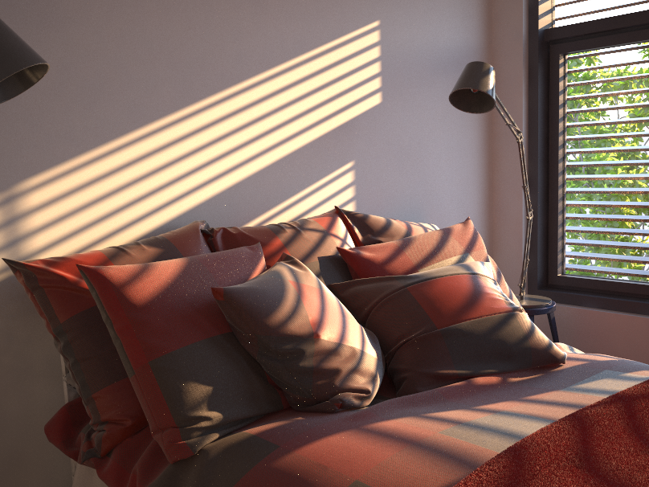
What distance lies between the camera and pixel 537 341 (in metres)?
2.34

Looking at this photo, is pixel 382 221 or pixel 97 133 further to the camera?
pixel 382 221

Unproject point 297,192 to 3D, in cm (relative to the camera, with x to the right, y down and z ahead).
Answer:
(-12, -22, 311)

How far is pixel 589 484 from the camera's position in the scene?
1.41 m

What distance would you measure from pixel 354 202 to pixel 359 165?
17cm

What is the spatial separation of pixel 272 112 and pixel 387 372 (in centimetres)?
123

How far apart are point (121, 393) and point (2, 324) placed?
56 centimetres

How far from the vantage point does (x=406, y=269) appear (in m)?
2.73

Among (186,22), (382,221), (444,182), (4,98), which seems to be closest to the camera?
(4,98)

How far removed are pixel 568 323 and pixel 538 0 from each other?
1.69m

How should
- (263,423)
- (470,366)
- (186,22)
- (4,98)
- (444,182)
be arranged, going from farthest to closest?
(444,182) → (186,22) → (470,366) → (263,423) → (4,98)

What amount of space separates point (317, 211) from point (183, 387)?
1428mm

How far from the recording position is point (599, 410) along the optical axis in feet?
5.43

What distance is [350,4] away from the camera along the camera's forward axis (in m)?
3.25

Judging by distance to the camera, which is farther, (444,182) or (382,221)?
(444,182)

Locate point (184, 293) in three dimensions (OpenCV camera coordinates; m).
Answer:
(-0.41, 0.15, 2.06)

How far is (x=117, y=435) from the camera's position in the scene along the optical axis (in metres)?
2.02

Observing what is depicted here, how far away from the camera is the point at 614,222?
3733 millimetres

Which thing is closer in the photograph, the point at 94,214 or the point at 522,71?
the point at 94,214

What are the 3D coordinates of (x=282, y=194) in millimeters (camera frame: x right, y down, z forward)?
(-181, -208, 3052)

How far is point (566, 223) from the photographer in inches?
155

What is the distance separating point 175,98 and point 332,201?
0.90 metres

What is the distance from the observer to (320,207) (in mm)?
3203
